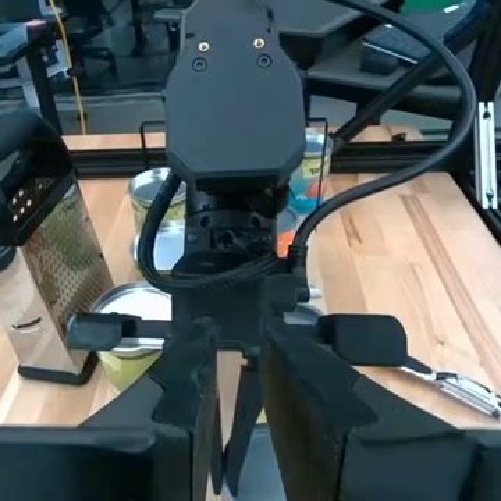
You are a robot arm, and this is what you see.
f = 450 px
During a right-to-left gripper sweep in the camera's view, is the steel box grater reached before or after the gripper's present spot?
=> after
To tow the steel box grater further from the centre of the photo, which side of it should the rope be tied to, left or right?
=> left
